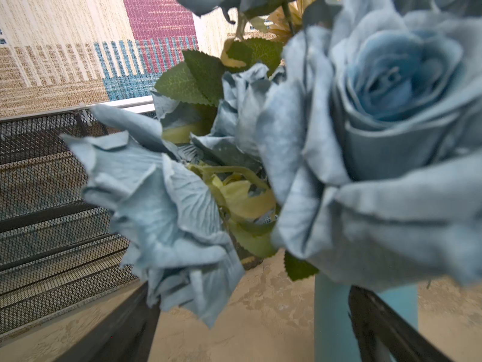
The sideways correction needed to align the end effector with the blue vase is 65 millimetres right.
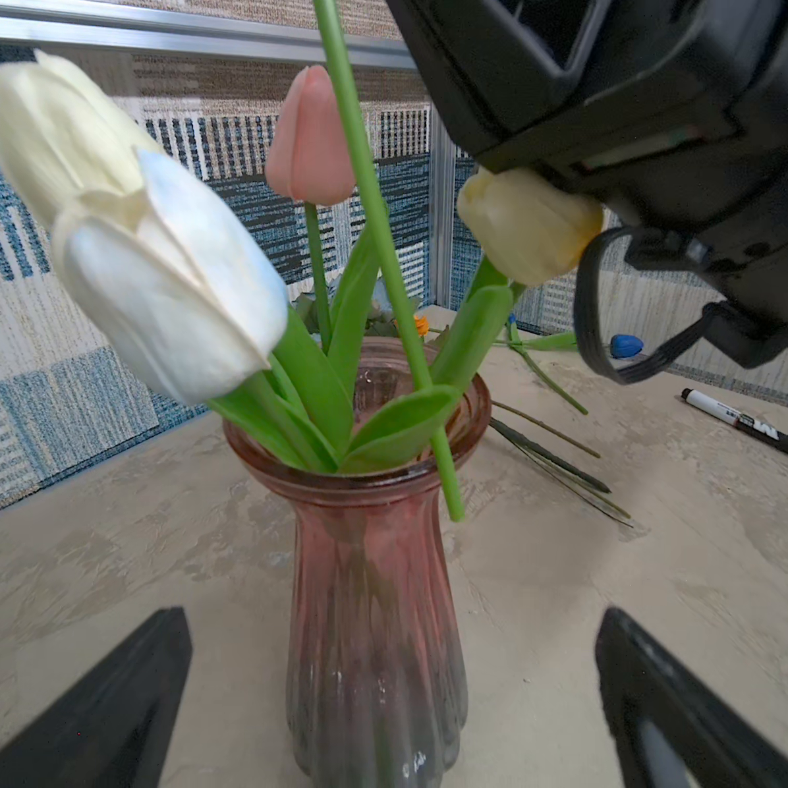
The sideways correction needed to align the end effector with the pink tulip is 30 millimetres left.
